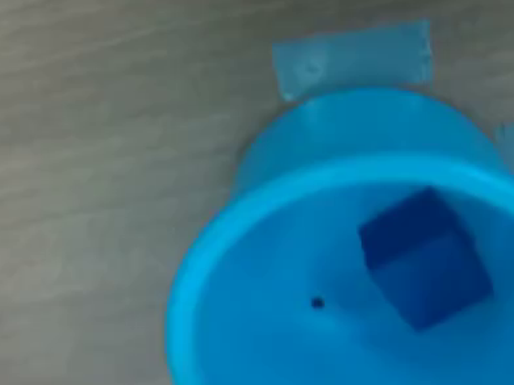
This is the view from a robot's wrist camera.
Operator: Is the breadth of the dark blue cube at (426, 258) smaller than 20mm? Answer yes or no.
Robot: No
